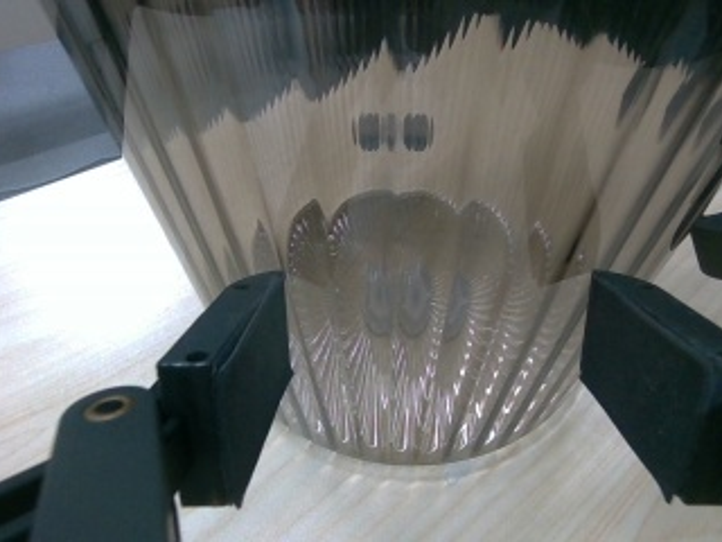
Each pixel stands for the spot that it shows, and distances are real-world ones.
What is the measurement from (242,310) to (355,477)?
12.3 centimetres

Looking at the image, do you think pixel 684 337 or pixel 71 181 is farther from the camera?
pixel 71 181

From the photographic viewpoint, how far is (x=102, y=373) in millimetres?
220

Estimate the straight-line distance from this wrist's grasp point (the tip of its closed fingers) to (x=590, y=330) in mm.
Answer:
33

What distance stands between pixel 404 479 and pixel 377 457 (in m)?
0.015

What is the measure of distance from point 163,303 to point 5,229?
4.63 inches

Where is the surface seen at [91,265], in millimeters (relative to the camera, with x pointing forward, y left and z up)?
(266, 140, 3)

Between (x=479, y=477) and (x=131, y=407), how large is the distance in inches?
5.90

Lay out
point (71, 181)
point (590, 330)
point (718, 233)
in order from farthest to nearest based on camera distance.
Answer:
1. point (71, 181)
2. point (718, 233)
3. point (590, 330)

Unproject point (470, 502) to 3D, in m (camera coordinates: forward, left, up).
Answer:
(0.176, -0.040, -0.085)

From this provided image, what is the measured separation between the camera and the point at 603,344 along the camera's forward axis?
89mm

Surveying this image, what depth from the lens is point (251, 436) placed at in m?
0.083

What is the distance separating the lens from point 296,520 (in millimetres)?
175

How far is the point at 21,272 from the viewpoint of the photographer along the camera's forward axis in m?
0.264

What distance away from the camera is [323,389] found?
14.4 centimetres

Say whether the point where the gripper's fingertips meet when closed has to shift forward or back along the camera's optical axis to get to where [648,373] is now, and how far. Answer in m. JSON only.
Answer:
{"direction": "back", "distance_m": 0.037}

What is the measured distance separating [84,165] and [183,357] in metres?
1.593

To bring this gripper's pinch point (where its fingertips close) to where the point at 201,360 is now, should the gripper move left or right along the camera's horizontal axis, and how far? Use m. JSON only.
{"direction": "left", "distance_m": 0.041}

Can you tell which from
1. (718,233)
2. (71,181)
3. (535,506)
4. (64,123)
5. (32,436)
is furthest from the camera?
(64,123)

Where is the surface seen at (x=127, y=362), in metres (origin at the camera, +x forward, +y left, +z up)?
(0.223, 0.102, -0.040)

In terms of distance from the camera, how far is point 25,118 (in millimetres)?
1631

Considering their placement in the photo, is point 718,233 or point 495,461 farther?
point 495,461

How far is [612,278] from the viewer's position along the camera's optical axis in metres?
0.089

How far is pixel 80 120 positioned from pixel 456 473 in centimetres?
179.0

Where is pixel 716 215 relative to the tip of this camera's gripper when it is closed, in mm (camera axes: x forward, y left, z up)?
(23, -86, 24)

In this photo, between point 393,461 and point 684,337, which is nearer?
point 684,337

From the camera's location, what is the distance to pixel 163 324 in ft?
0.779
